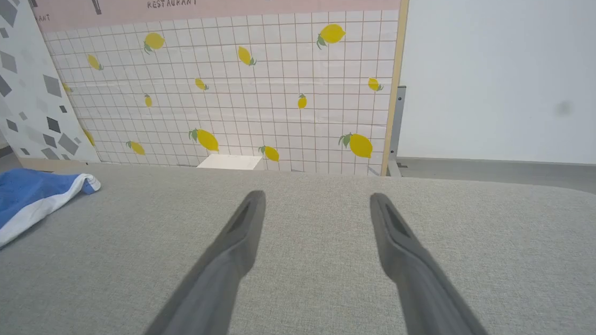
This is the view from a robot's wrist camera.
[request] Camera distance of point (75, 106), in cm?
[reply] Approximately 110.2 cm
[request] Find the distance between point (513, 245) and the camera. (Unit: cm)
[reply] Approximately 28.2 cm
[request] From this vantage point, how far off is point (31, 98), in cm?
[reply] Approximately 112.9 cm
